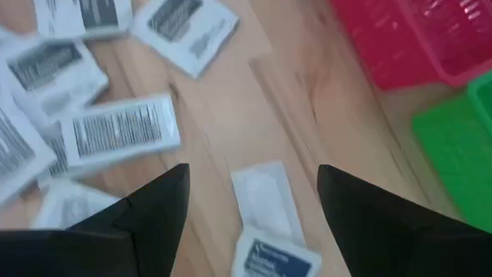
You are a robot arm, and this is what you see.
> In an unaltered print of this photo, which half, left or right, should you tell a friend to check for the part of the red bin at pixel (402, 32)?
right
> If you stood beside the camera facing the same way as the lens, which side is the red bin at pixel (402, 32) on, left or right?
right
